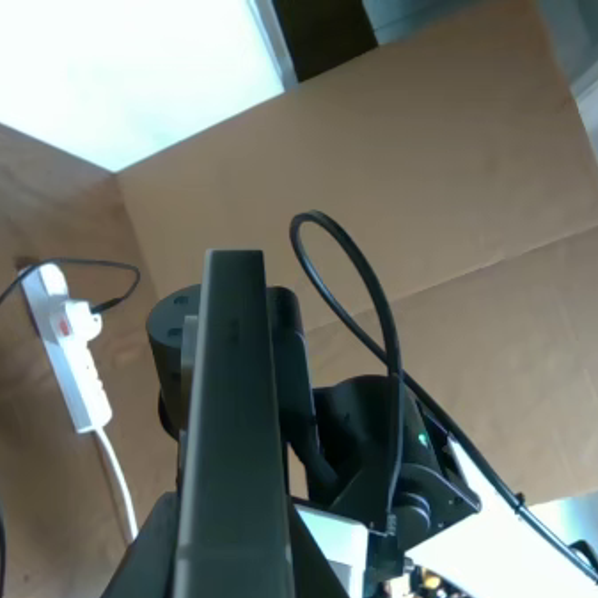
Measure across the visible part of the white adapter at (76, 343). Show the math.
True size: about 20.8 cm
Endpoints: (46, 264), (107, 423)
Size in pixels = sqrt((107 - 46)^2 + (423 - 264)^2) = 170 px
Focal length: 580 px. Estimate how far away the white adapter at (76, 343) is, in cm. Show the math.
Distance = focal length * true size / size in pixels = 580 * 20.8 / 170 = 71.0 cm
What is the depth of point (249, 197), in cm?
105.3
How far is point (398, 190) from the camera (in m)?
0.977
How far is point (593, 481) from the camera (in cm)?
92.9
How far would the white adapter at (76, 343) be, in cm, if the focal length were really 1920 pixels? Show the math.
Distance = focal length * true size / size in pixels = 1920 * 20.8 / 170 = 234.9 cm
